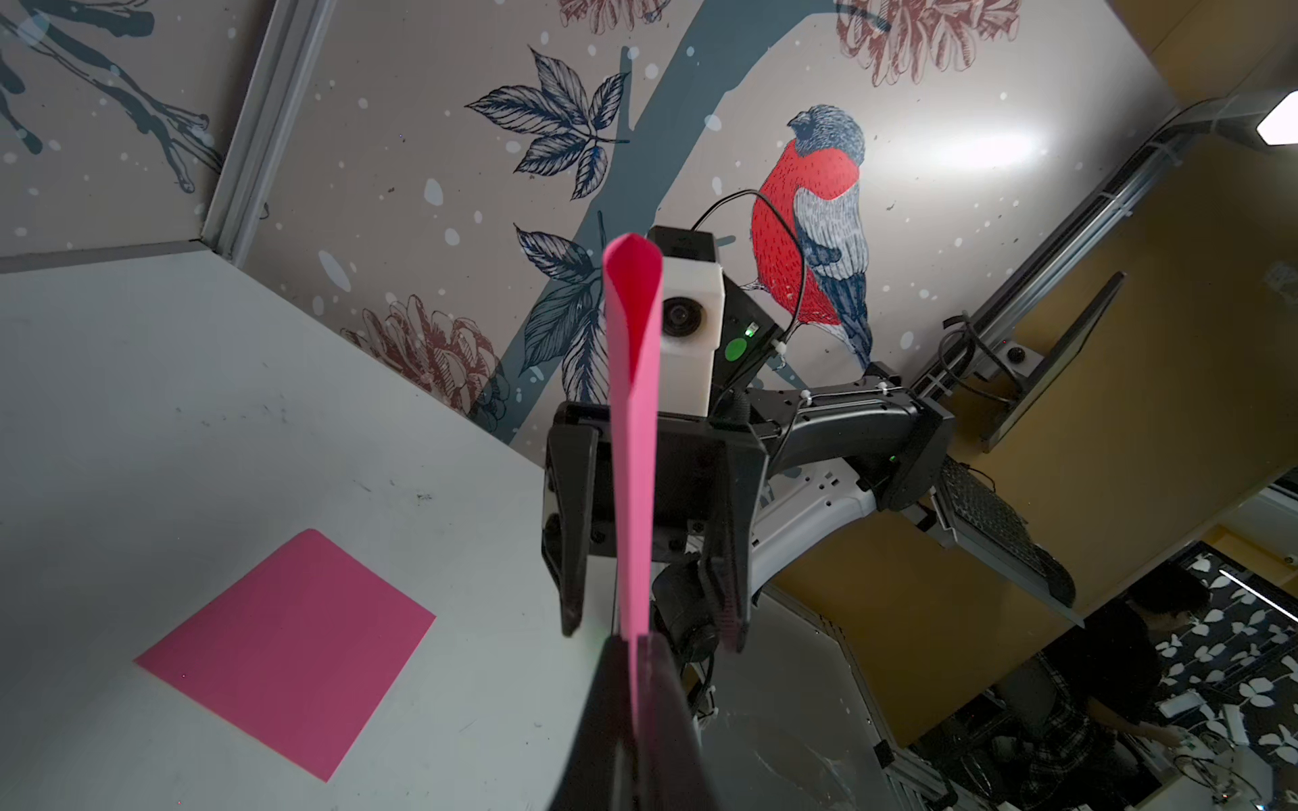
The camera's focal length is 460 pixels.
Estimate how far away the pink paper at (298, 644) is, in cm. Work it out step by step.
Real size ≈ 14.4 cm
Endpoints: (221, 594), (381, 699)
Size in the image = sqrt((381 - 221)^2 + (699 - 594)^2) = 191 px
Depth = focal length * real size / size in the image = 460 * 14.4 / 191 = 34.7 cm
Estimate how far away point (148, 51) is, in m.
0.51
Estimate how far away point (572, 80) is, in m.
0.62
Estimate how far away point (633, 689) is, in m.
0.08
